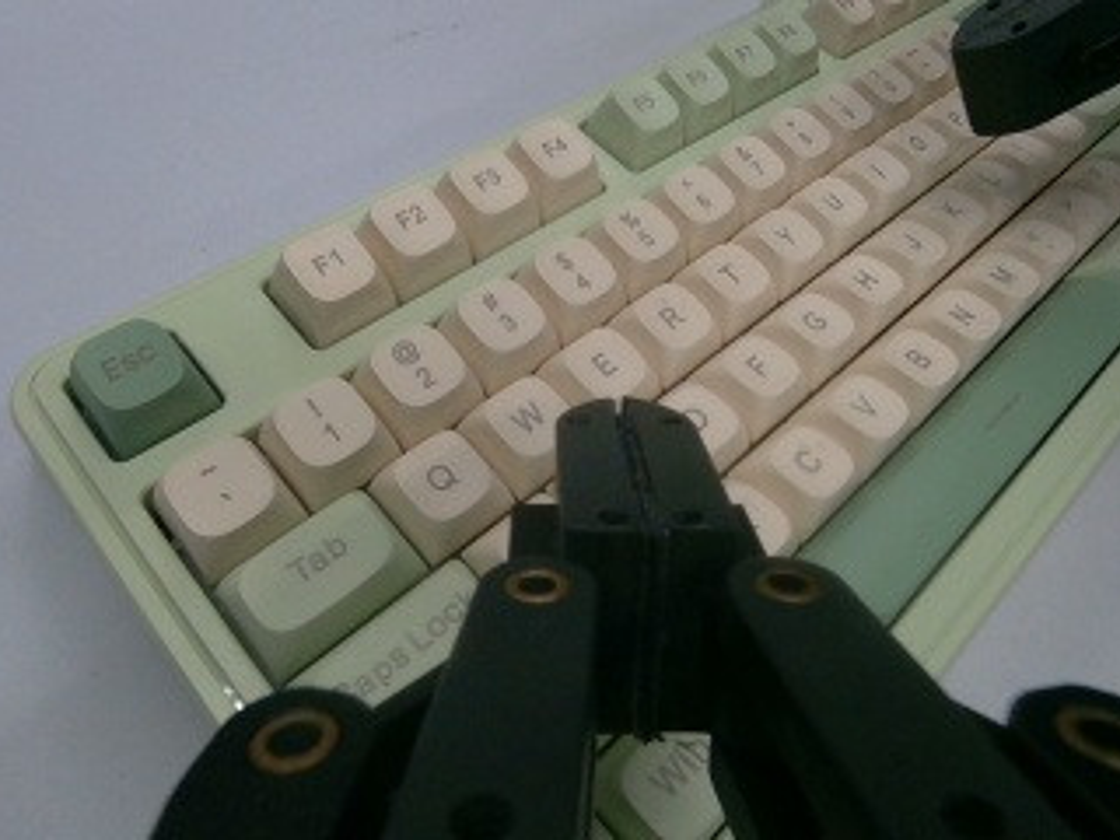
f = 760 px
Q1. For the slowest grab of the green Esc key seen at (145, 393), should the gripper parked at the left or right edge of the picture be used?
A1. right

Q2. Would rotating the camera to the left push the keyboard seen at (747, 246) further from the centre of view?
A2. yes

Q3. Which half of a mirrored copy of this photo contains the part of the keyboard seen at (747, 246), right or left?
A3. left

